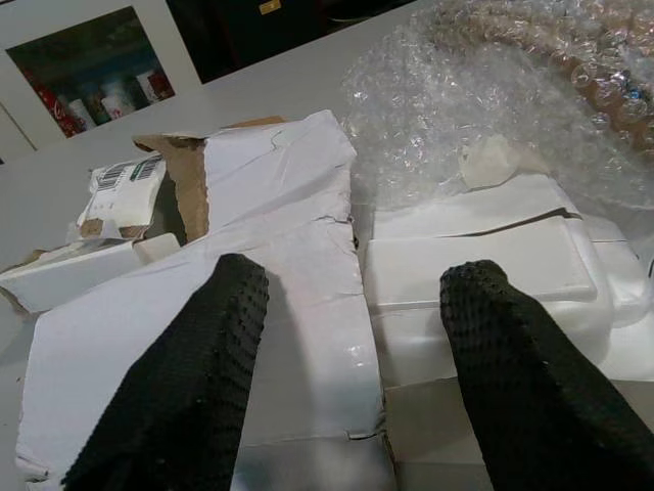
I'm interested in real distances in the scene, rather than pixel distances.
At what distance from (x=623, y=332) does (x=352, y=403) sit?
0.064m

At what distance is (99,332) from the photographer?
0.355 ft

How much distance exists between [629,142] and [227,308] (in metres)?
0.115

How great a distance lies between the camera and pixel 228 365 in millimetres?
72

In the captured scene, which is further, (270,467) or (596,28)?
(596,28)

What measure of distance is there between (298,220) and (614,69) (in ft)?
0.319

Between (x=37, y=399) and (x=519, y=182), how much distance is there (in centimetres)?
14.5

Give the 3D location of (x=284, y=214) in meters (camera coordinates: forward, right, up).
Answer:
(0.122, -0.012, 0.008)

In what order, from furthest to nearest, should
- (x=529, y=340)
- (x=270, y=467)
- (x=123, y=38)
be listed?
(x=123, y=38) → (x=270, y=467) → (x=529, y=340)

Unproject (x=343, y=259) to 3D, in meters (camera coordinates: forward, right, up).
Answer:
(0.103, 0.005, -0.005)

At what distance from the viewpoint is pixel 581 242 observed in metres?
0.108

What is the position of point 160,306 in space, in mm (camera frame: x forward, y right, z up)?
(109, -43, -17)

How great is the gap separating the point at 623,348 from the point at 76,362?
130 millimetres

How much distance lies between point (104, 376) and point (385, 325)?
0.069 meters

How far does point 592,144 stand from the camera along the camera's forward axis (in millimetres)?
118

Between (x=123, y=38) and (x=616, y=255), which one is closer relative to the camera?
(x=616, y=255)

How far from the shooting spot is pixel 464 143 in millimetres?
135

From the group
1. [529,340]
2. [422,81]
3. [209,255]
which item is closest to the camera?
[529,340]

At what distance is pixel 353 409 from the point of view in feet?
0.280

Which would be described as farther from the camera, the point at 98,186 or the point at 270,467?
the point at 98,186

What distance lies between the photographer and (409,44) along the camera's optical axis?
6.32 inches

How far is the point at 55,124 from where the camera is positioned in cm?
82.9

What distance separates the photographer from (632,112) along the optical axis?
11.2cm
